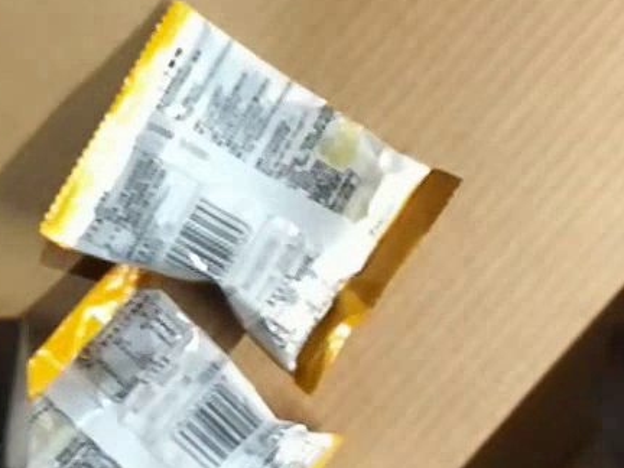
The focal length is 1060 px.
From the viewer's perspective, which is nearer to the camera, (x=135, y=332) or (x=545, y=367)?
(x=135, y=332)

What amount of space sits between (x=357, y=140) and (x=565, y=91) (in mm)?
78

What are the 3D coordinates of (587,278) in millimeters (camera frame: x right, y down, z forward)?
(98, 16, 408)

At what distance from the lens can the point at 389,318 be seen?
0.393m

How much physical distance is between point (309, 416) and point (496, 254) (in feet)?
0.291

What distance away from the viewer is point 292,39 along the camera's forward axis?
371mm

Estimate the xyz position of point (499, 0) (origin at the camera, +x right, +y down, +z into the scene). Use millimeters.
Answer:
(63, -81, 386)

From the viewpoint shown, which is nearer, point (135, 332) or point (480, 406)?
point (135, 332)

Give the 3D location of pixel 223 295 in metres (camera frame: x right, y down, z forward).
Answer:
(-0.032, 0.022, 0.381)

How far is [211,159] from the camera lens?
14.21 inches

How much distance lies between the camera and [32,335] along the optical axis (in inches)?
14.25

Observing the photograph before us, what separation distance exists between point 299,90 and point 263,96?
0.042ft

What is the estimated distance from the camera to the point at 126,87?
1.162ft

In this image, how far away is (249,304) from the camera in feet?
1.195

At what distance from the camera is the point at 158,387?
1.212 ft

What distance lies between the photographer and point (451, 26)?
0.384 meters

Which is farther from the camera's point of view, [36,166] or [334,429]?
[334,429]

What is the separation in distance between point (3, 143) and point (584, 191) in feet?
0.680

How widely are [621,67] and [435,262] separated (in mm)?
94

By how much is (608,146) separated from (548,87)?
0.031 m

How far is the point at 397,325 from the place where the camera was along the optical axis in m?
0.394
